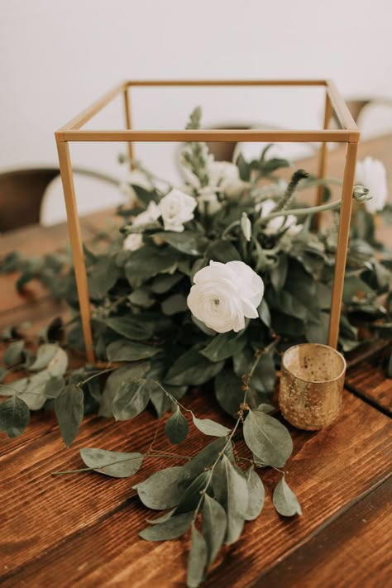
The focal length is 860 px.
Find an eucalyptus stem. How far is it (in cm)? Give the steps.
Position in the image: (236, 425)
Edge pixels: (193, 519), (274, 339)
Size in the image = √((274 − 193)² + (519 − 339)²) = 197 px
Real size ≈ 19.3 cm
Depth = focal length × real size / size in the image = 860 × 19.3 / 197 = 84.3 cm
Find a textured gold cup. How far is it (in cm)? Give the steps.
Position in the image: (311, 385)
Edge pixels: (307, 429), (316, 343)
Size in the image = √((316 − 307)² + (429 − 343)²) = 86 px
Real size ≈ 8.0 cm
Depth = focal length × real size / size in the image = 860 × 8.0 / 86 = 80.0 cm
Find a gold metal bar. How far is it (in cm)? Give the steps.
Position in the image: (217, 136)
Edge pixels: (63, 134), (358, 134)
Size in the image = 358 − 63 = 295 px
Real size ≈ 25.9 cm
Depth = focal length × real size / size in the image = 860 × 25.9 / 295 = 75.5 cm
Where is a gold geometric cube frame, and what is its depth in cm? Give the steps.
Position in the image: (212, 136)
Edge pixels: (63, 179), (356, 159)
Size in the image = √((356 − 63)² + (179 − 159)²) = 294 px
Real size ≈ 26.6 cm
Depth = focal length × real size / size in the image = 860 × 26.6 / 294 = 77.8 cm
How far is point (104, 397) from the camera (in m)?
0.85
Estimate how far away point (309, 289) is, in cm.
87.6
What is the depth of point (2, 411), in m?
0.80
